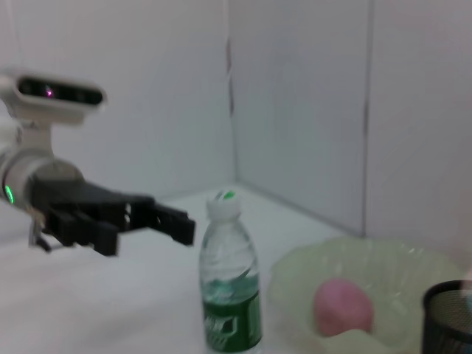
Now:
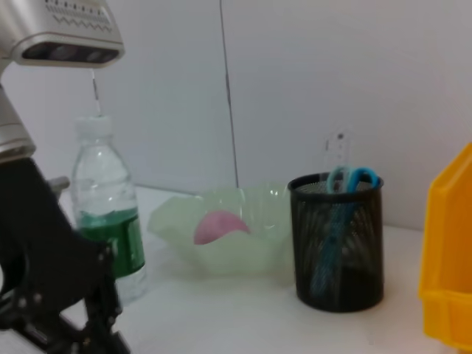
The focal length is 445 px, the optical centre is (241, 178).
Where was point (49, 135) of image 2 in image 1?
[183, 136]
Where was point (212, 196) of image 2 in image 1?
[334, 247]
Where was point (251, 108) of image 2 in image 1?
[388, 146]
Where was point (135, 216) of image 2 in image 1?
[256, 293]
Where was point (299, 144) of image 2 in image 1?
[441, 198]
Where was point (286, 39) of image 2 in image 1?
[440, 83]
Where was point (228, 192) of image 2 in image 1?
[353, 244]
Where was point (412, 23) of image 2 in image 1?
out of view
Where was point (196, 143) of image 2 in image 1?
[323, 167]
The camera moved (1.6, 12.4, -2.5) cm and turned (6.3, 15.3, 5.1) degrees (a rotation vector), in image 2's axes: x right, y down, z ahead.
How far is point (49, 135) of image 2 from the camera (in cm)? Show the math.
Same point in image 1: (183, 136)
Lens distortion: small
With the camera's turn undone = (183, 136) rotated by (-6.3, -15.3, -5.1) degrees = (54, 195)
Parallax in y = 195 − 135 = 60 px
Pixels from centre = 195 − 178 = 17 px
Depth = (focal length × move down − pixels from centre × move ahead) / parallax = (445 × 12.4 − 17 × (-2.5)) / 60 = (5518 − (-42.5)) / 60 = 5560.5 / 60 = 92.7 cm
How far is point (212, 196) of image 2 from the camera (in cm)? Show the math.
Same point in image 1: (334, 247)
Lens distortion: small
With the camera's turn undone = (334, 247) rotated by (-6.3, -15.3, -5.1) degrees = (223, 293)
Parallax in y = 293 − 196 = 97 px
Pixels from centre = 293 − 178 = 115 px
Depth = (focal length × move down − pixels from centre × move ahead) / parallax = (445 × 12.4 − 115 × (-2.5)) / 97 = (5518 − (-287.5)) / 97 = 5805.5 / 97 = 59.9 cm
